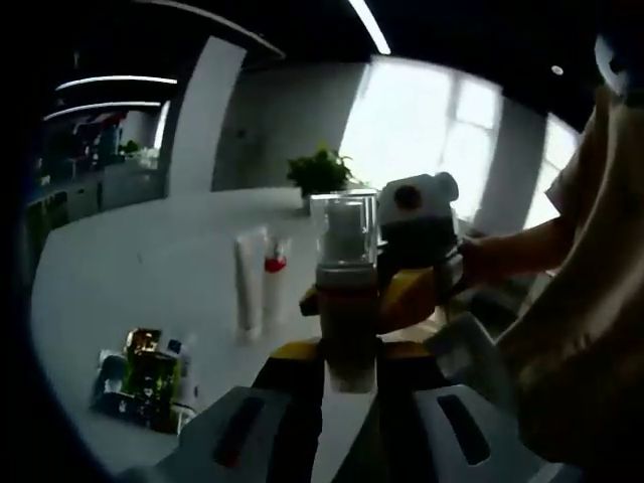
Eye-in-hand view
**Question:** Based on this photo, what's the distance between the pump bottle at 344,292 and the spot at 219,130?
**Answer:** about 305.3 centimetres

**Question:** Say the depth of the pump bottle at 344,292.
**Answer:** about 9.1 centimetres

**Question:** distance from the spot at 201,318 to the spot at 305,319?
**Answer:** about 19.9 centimetres

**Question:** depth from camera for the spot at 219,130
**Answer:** about 215.9 centimetres

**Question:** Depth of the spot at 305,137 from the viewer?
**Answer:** about 241.8 centimetres

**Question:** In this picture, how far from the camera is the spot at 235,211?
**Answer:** about 85.1 centimetres

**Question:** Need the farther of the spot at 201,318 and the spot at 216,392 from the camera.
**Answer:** the spot at 201,318

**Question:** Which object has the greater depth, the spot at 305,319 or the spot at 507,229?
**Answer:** the spot at 507,229

